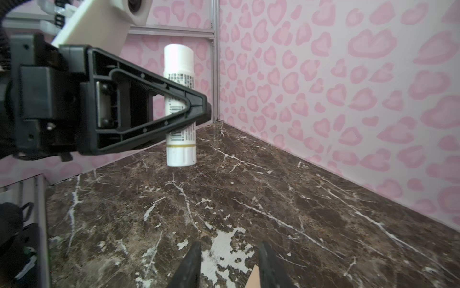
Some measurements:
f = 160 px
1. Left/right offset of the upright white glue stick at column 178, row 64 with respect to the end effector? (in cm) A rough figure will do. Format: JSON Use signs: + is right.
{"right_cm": -4}
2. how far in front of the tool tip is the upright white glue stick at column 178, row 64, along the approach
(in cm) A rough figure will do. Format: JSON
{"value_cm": 8}
